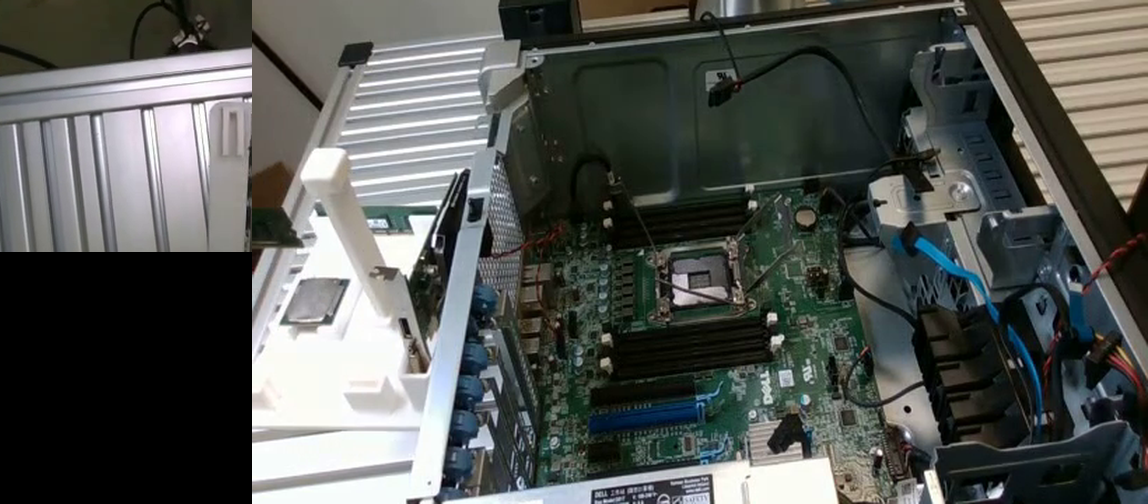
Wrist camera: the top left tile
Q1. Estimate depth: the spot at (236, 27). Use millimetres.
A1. Looks like 1177 mm.

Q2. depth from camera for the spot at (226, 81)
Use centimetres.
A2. Estimated at 33.1 cm.

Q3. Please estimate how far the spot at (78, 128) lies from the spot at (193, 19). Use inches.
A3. 20.4 in

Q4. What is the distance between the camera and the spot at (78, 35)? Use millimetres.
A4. Its depth is about 1265 mm.

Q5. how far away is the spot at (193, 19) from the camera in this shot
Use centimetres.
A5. Somewhere near 80.2 cm.

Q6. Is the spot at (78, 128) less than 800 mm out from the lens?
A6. Yes

